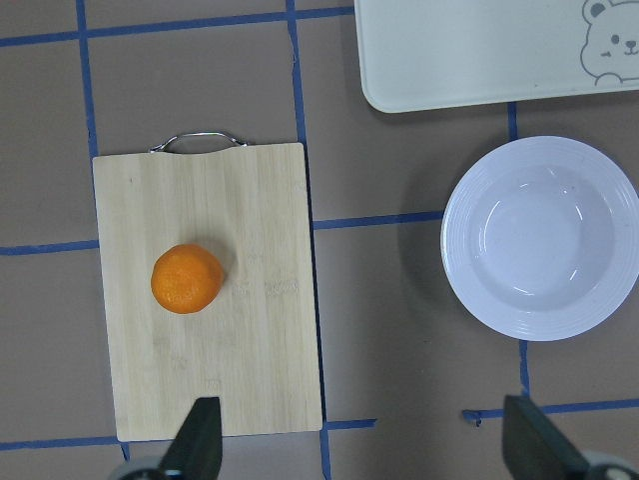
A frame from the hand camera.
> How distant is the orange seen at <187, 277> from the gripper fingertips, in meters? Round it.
about 0.34 m
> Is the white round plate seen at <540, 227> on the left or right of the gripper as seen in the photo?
right
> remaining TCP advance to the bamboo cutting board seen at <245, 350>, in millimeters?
about 369 mm
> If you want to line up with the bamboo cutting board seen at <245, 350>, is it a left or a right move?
left
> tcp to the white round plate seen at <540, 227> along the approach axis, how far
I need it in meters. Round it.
about 0.38 m
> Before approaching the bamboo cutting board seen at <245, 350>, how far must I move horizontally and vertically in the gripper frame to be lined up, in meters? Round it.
0.11 m to the left, 0.11 m down
